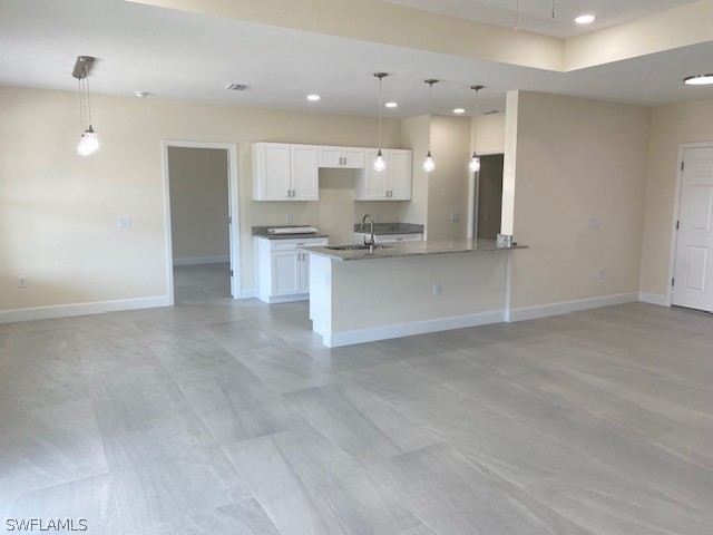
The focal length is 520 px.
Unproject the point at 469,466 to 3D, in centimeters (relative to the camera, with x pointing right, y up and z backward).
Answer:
(62, -109, -284)

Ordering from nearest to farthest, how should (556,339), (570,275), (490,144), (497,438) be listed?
1. (497,438)
2. (556,339)
3. (570,275)
4. (490,144)

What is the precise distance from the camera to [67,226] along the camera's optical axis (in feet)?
19.7

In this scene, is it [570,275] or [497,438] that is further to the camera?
[570,275]

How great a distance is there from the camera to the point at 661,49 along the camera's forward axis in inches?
161

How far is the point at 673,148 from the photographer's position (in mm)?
6762

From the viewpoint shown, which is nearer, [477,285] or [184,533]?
[184,533]

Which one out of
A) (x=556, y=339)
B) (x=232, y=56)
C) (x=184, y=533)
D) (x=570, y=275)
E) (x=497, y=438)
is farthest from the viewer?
(x=570, y=275)

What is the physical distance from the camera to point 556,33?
4.62m

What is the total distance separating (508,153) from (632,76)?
1.38m

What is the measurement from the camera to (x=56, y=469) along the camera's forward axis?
278 cm

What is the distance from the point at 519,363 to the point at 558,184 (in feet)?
8.64

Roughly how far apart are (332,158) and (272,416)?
4579 mm

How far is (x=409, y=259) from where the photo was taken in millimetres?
5398

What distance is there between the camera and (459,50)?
13.9 ft

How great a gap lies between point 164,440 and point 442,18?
12.1 ft

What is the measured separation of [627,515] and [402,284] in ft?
10.6

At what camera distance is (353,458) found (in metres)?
2.91

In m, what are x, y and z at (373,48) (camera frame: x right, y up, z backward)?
(0.13, 1.69, -3.99)

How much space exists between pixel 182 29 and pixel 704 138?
622 cm

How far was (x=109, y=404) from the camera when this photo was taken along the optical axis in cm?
363

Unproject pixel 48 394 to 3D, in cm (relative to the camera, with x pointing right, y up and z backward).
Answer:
(-227, -93, -379)
